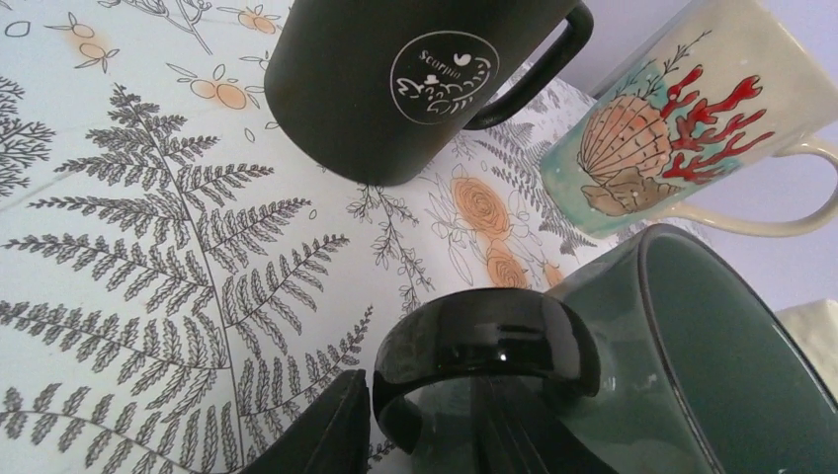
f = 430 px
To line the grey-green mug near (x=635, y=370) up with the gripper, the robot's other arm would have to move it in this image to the left.
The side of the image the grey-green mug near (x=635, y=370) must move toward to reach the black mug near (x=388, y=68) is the left.
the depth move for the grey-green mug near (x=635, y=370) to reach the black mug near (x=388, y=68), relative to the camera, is farther
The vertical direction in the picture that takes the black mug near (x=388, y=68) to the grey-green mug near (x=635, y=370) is down.
